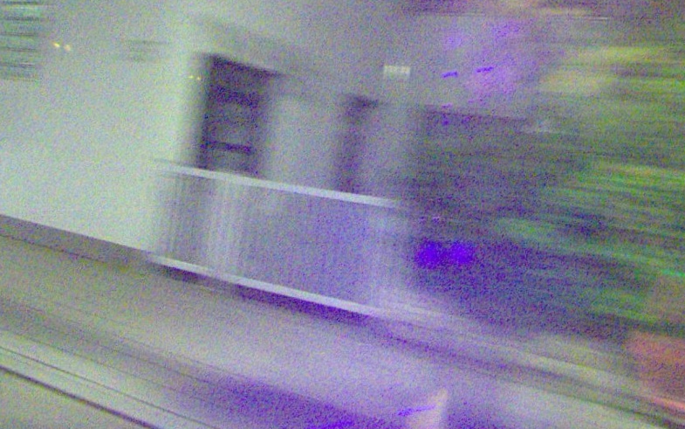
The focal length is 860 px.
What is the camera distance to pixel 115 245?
10358 mm

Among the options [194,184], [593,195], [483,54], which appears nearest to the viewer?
[593,195]

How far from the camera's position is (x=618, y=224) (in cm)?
678

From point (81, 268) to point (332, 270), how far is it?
2.93 meters

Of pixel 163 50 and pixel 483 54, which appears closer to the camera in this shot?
pixel 163 50

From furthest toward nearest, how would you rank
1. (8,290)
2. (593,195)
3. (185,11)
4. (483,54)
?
(483,54)
(185,11)
(8,290)
(593,195)

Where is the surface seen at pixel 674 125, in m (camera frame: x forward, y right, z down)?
(6.74, 2.71, -0.70)

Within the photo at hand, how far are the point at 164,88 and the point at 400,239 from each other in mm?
3712

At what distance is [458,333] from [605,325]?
136 cm

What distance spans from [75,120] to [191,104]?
1631 mm

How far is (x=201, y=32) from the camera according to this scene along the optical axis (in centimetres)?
1039

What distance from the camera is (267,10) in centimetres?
1117

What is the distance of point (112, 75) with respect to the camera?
35.0 feet

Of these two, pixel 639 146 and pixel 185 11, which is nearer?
pixel 639 146

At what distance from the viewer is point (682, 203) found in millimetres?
6453

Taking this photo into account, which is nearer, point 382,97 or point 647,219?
point 647,219

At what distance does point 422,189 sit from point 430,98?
19.1 ft

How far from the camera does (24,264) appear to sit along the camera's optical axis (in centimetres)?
973

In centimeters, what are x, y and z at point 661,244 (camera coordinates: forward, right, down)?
(651, 249, 23)

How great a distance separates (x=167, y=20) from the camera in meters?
10.2

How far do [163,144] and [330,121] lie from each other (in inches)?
120

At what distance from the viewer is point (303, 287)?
9.03m

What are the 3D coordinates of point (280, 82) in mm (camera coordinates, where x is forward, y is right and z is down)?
(11699, -808, -1709)
